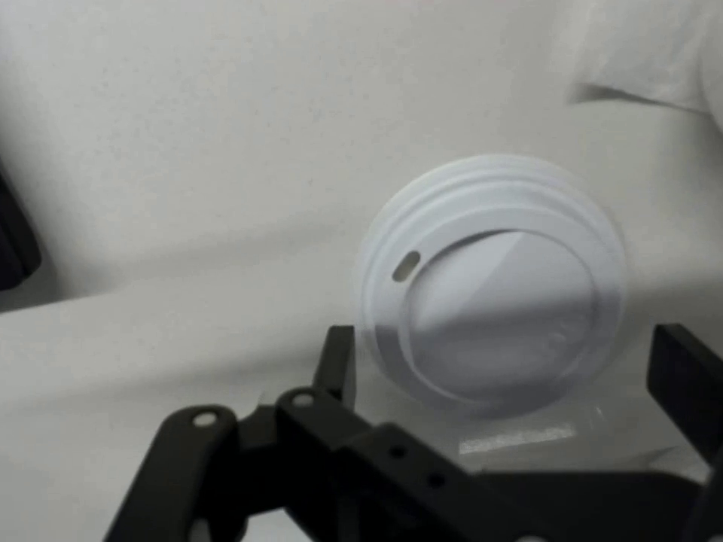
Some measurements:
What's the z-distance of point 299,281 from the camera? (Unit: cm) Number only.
18.1
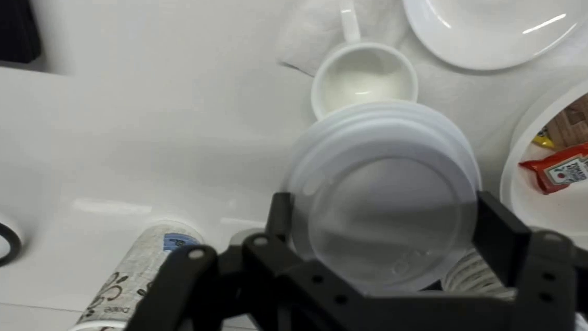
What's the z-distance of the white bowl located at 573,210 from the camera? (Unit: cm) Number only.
29.5
